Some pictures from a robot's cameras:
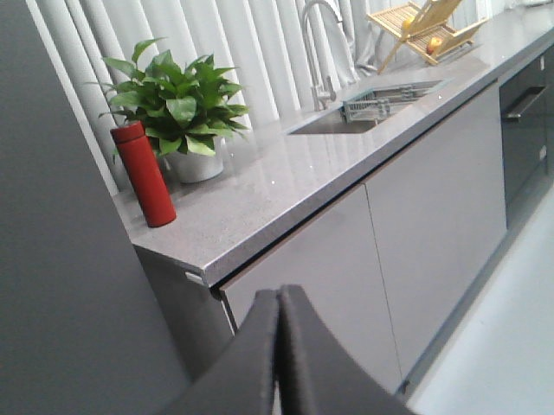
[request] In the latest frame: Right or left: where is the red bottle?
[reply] Left.
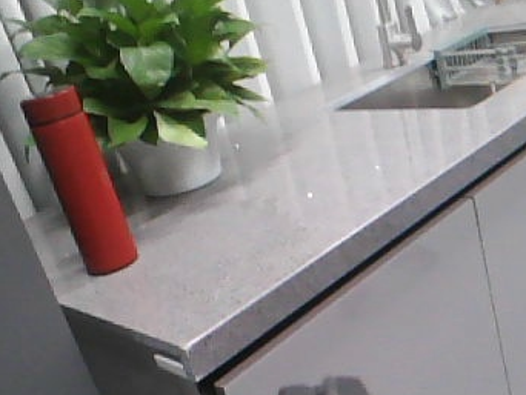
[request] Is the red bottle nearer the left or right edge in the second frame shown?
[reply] Left.
